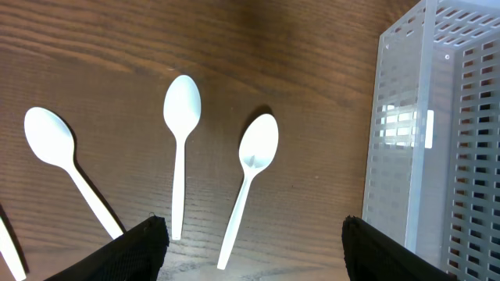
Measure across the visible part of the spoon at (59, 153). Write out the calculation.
True span ≈ 12.9 cm
Edge pixels: (32, 108), (100, 221)
Span in the image = √((100 - 32)² + (221 - 108)²) = 132 px
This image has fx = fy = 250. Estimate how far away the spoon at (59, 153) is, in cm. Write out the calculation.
Depth = focal length × true span / span in the image = 250 × 12.9 / 132 = 24.4 cm
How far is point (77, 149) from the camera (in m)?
0.251
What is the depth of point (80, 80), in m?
0.253
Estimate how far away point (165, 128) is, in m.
0.263
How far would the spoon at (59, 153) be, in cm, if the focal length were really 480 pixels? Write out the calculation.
Depth = focal length × true span / span in the image = 480 × 12.9 / 132 = 46.9 cm
